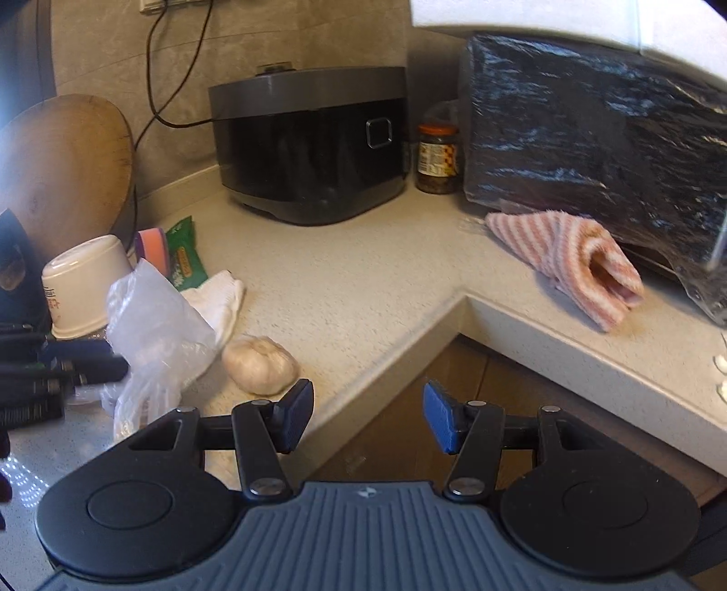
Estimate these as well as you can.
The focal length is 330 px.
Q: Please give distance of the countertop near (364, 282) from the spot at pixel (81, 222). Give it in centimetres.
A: 45.6
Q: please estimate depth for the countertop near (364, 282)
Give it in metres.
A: 0.361
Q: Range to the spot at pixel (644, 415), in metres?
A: 0.232
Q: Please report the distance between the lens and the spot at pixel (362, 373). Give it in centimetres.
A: 26.5
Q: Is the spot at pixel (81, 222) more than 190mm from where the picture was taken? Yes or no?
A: Yes
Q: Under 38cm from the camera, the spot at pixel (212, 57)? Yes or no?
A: No
